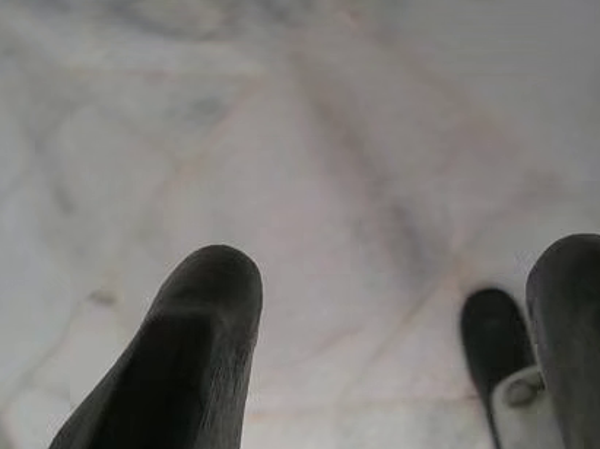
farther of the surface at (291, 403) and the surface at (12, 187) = surface at (12, 187)
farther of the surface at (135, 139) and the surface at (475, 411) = surface at (135, 139)
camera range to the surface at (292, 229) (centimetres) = 63.4
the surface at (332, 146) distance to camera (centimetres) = 62.6
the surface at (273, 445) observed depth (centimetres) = 63.7
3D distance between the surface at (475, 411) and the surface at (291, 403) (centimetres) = 19.3
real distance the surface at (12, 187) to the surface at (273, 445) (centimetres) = 43.5
